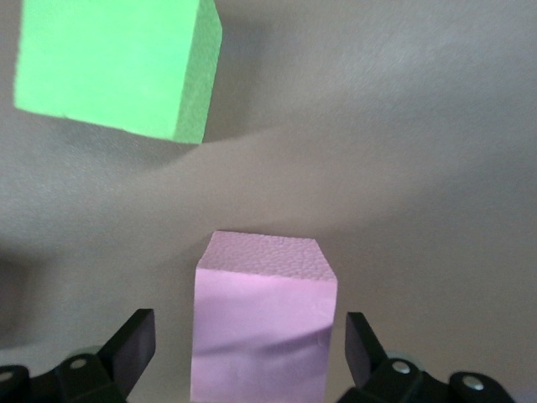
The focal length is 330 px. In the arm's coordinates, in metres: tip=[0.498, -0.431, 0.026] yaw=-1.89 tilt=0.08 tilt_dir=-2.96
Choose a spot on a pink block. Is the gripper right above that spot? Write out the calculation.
Pink block: pixel (265, 293)
Spot straight below the gripper: (250, 328)
Offset right in the picture ≈ 0.008 m
Offset up in the picture ≈ 0.031 m
Picture right, in the arm's axes = (cos(yaw), sin(yaw)) = (cos(-1.89), sin(-1.89)) = (-0.314, -0.949)
Picture up, in the arm's axes = (-sin(yaw), cos(yaw)) = (0.949, -0.314)
Move = offset right * picture right + offset up * picture up = 0.008 * (-0.314, -0.949) + 0.031 * (0.949, -0.314) = (0.027, -0.017) m
Target = tip + move = (0.498, -0.431) + (0.027, -0.017) = (0.525, -0.448) m
Length of the move = sqrt(0.027^2 + (-0.017)^2) = 0.032 m
Lined up (within 0.02 m)? 0.032 >= 0.02, so no
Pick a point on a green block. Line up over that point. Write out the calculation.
Green block: pixel (127, 65)
Spot straight below the gripper: (250, 328)
Offset right in the picture ≈ -0.039 m
Offset up in the picture ≈ 0.120 m
Picture right, in the arm's axes = (cos(yaw), sin(yaw)) = (cos(-1.89), sin(-1.89)) = (-0.314, -0.949)
Picture up, in the arm's axes = (-sin(yaw), cos(yaw)) = (0.949, -0.314)
Move = offset right * picture right + offset up * picture up = -0.039 * (-0.314, -0.949) + 0.120 * (0.949, -0.314) = (0.126, -0.001) m
Target = tip + move = (0.498, -0.431) + (0.126, -0.001) = (0.624, -0.432) m
Length of the move = sqrt(0.126^2 + (-0.001)^2) = 0.126 m
Lined up to begin with (within 0.02 m)? 0.126 >= 0.02, so no
